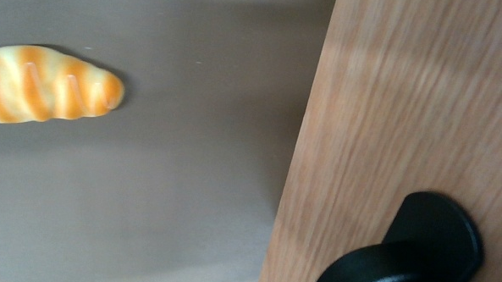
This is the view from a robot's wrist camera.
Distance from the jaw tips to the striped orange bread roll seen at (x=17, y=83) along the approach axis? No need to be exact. about 11 centimetres
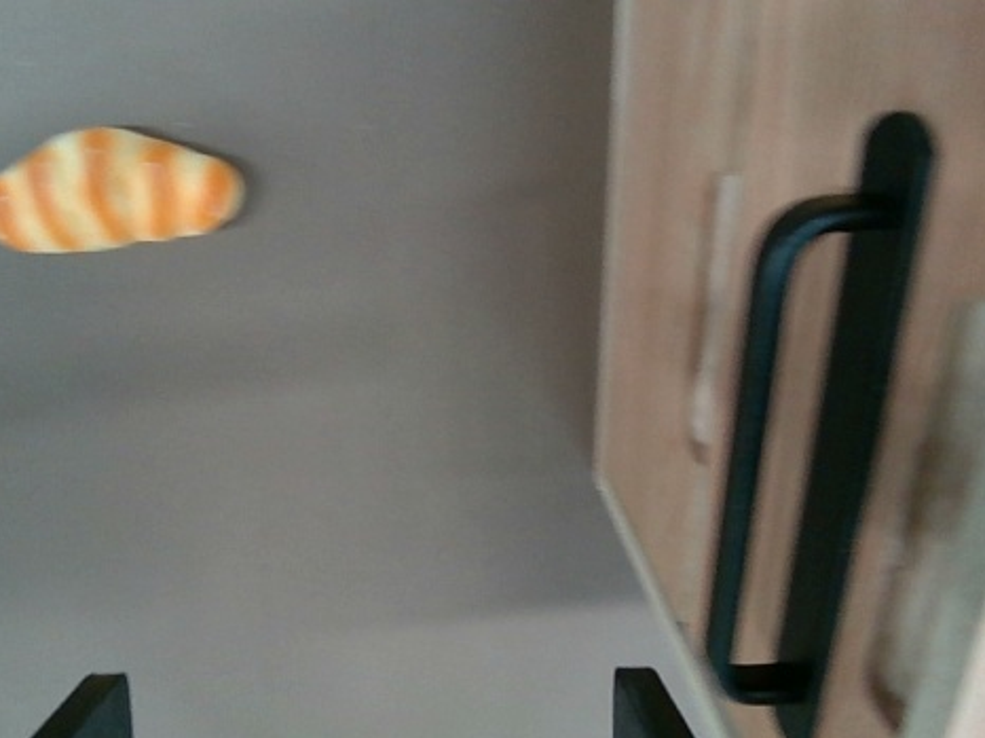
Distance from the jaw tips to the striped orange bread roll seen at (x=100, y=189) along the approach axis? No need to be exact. about 27 centimetres
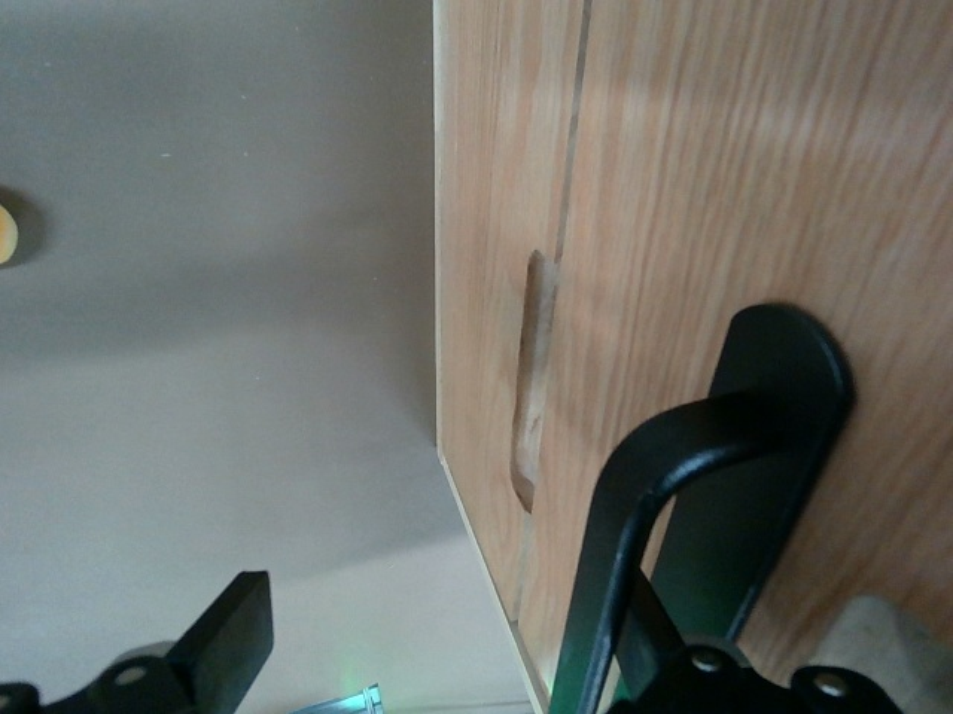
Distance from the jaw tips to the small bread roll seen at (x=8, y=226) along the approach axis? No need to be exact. about 12 centimetres
